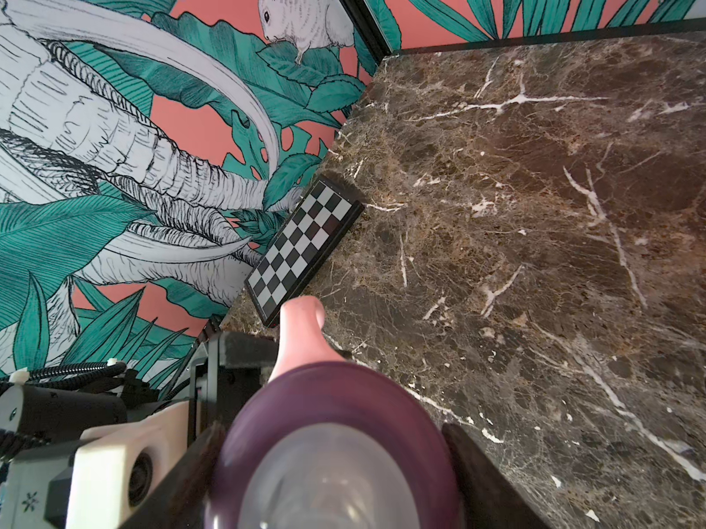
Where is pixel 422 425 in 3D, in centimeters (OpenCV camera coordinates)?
(1.8, 4.0, 8.0)

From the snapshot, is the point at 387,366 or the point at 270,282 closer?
the point at 387,366

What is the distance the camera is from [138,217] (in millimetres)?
543

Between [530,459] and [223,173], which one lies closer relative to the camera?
[530,459]

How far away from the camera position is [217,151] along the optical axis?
58.9 centimetres

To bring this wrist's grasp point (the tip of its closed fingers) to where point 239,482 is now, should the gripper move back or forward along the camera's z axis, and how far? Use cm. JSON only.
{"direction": "back", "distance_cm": 2.0}

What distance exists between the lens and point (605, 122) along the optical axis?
1.226 ft

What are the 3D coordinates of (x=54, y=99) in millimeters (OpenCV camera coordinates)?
(-456, -235, 418)

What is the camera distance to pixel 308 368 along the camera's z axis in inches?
3.24

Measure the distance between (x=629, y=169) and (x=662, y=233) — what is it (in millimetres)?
75

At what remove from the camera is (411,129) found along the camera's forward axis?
21.79 inches

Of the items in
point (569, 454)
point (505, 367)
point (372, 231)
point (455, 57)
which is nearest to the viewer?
point (569, 454)

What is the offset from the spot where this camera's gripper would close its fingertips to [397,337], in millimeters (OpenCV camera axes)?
(69, 42, 327)

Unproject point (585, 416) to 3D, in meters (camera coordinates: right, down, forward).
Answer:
(0.211, 0.130, 0.288)

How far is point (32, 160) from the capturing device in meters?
0.426

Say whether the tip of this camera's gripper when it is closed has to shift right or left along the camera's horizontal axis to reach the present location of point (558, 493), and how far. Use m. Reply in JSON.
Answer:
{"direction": "right", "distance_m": 0.190}

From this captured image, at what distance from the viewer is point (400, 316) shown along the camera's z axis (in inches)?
16.92

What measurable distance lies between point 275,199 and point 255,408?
67.3cm

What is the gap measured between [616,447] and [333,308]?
35.6cm

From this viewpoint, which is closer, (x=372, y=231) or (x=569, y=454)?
(x=569, y=454)

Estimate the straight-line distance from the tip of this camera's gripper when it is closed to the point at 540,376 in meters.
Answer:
0.302

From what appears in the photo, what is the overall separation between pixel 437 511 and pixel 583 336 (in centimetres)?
31.4

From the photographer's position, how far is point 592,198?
0.351 m

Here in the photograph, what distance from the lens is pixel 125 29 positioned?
0.441 m

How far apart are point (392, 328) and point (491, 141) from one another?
11.32 inches

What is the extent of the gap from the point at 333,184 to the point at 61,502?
54.0cm

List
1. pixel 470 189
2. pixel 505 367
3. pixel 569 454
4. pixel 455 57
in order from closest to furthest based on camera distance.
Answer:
pixel 569 454 < pixel 505 367 < pixel 470 189 < pixel 455 57
